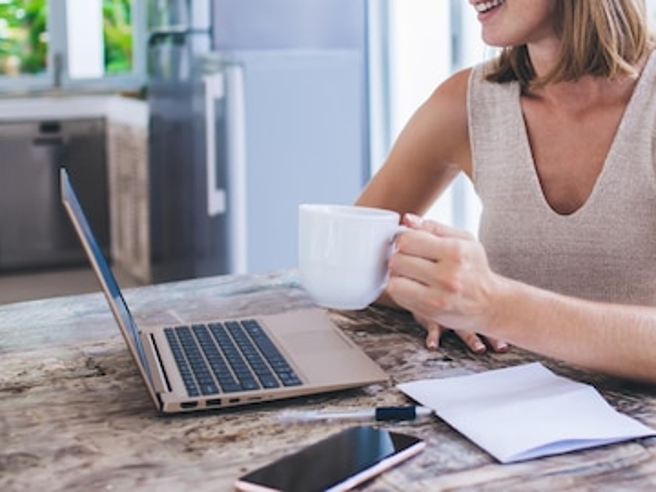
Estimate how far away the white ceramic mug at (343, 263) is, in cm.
102.0
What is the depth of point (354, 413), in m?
0.947
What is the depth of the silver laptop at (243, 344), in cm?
109.0
